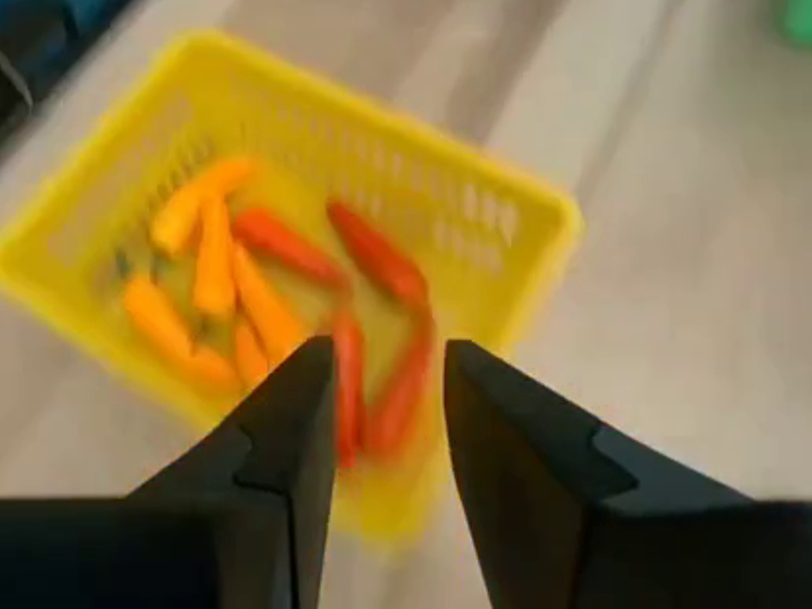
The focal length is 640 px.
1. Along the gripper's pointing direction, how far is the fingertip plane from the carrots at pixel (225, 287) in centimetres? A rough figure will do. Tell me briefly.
It's 12 cm.
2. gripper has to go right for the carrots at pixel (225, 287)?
no
